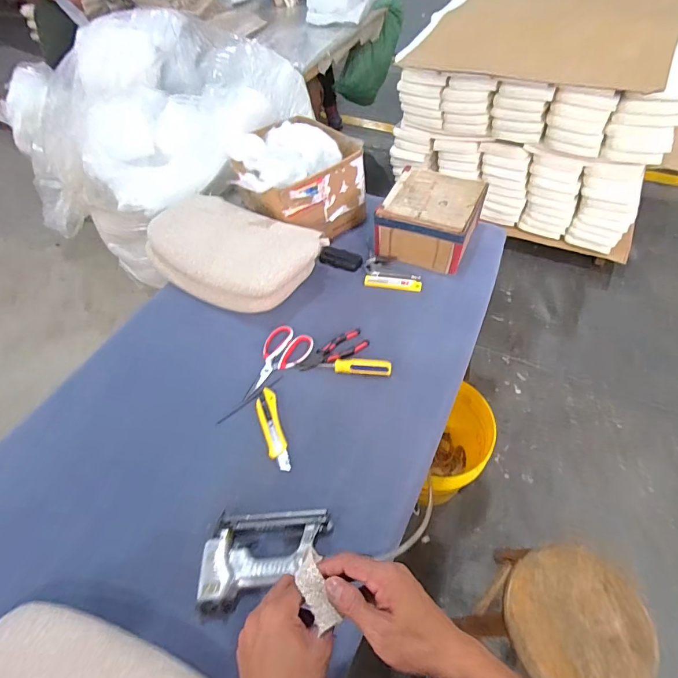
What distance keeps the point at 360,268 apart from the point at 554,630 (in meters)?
0.86

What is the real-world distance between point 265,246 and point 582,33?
1.70m

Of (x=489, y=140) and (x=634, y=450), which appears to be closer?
(x=634, y=450)

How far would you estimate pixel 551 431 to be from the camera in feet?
4.90

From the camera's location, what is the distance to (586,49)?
154.8 centimetres

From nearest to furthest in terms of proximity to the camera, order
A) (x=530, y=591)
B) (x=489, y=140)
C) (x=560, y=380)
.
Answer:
(x=530, y=591)
(x=560, y=380)
(x=489, y=140)

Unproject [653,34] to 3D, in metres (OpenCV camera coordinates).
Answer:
(1.222, -1.180, 1.552)

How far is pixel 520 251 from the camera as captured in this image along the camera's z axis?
2.15 metres

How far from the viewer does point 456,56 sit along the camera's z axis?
1598 mm

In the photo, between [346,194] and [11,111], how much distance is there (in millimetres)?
1424

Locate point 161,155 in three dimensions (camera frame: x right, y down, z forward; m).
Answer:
(-0.612, -0.630, 1.377)

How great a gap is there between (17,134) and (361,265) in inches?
59.22

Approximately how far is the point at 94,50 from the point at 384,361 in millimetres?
1516

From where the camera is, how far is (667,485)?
1.33 meters

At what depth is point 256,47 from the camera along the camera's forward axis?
151.5 centimetres

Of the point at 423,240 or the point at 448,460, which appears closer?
the point at 423,240

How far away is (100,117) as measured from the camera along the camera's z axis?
4.083 ft

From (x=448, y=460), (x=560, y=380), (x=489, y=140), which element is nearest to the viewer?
(x=448, y=460)

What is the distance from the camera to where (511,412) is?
1.55m

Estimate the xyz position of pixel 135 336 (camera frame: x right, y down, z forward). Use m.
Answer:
(-0.472, -0.006, 0.929)

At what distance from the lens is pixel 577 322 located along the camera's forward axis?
5.945 feet

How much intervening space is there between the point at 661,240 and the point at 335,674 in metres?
2.52

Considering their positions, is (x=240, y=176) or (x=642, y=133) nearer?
(x=240, y=176)
